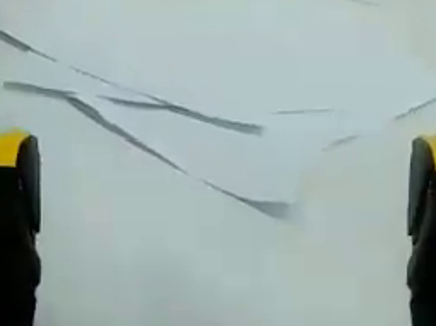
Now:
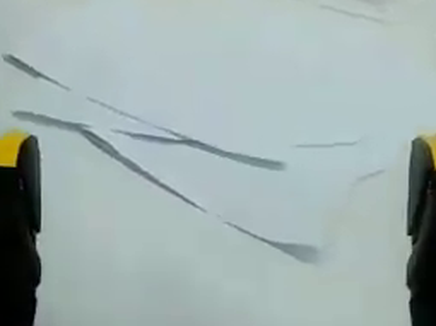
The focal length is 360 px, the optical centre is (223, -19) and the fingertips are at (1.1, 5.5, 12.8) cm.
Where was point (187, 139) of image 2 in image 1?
[169, 104]
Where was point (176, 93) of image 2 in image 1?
[159, 63]
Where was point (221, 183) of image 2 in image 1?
[200, 145]
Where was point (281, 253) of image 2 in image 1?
[255, 211]
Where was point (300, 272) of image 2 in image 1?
[277, 234]
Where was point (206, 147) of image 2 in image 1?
[186, 112]
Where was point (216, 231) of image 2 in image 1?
[196, 194]
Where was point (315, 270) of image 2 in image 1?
[290, 230]
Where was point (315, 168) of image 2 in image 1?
[291, 131]
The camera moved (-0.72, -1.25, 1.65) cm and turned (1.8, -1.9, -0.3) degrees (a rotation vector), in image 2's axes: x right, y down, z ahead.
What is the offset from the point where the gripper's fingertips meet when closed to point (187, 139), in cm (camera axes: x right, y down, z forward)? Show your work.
In image 1: (169, 104)
Lens distortion: too large to triangulate
Estimated depth ≈ 25.1 cm
Right of the camera ≈ -2.7 cm
Down from the camera ≈ 11.9 cm
From the fingertips = (right, down, depth) - fingertips = (-2.7, 11.9, 25.1) - (1.1, 5.5, 12.8) = (-3.8, 6.4, 12.3) cm
Is that point where the fingertips would close? no
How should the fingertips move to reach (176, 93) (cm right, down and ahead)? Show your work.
In image 1: (159, 63)
Lens distortion: too large to triangulate
Estimated depth ≈ 30.7 cm
Right of the camera ≈ -4.2 cm
Down from the camera ≈ 10.0 cm
From the fingertips = (right, down, depth) - fingertips = (-4.2, 10.0, 30.7) - (1.1, 5.5, 12.8) = (-5.3, 4.5, 17.9) cm
Is that point where the fingertips would close? no
